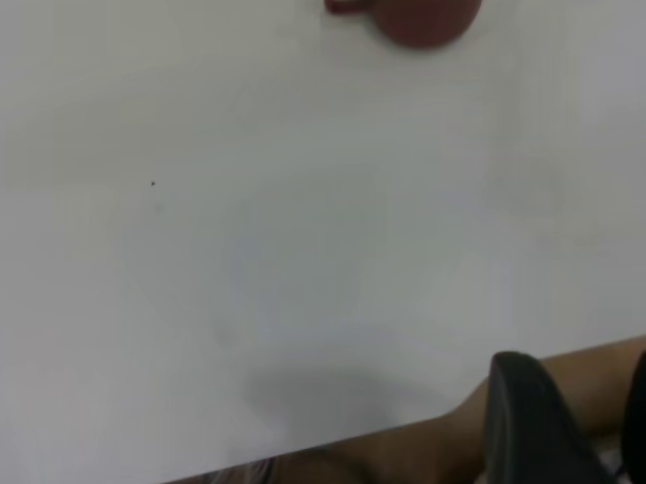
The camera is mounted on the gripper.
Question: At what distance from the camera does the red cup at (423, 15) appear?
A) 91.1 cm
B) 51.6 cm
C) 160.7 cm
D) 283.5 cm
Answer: B

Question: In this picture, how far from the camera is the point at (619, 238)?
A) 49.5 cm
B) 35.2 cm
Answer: A

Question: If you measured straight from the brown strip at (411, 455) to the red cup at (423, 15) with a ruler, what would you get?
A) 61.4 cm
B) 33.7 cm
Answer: B

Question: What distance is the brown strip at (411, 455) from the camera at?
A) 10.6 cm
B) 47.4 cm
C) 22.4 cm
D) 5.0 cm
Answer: B

